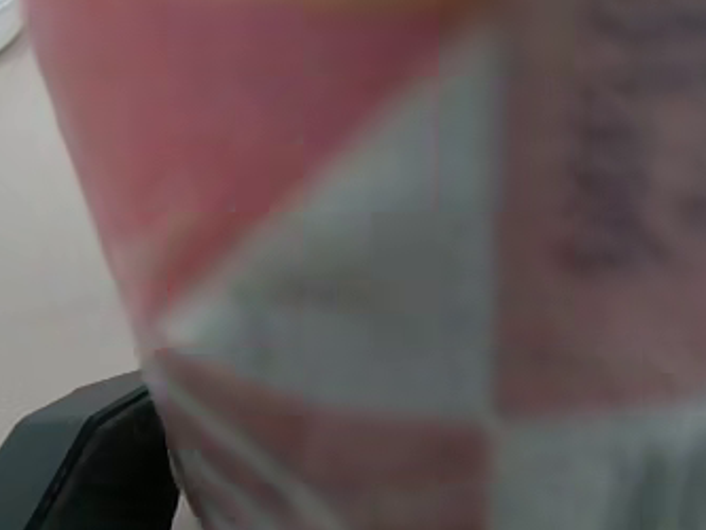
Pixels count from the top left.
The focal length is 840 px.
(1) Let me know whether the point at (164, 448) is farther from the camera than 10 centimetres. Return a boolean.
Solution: false
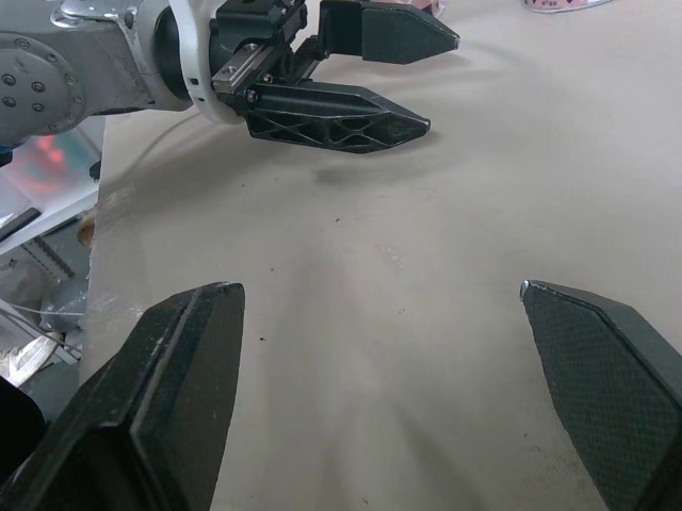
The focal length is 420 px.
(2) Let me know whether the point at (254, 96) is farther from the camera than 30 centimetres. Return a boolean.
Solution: false
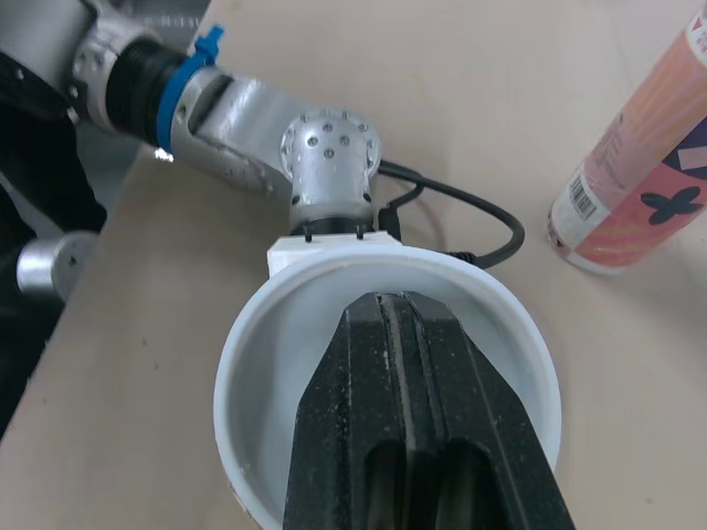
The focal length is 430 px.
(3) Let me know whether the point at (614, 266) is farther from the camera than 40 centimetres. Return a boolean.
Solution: false
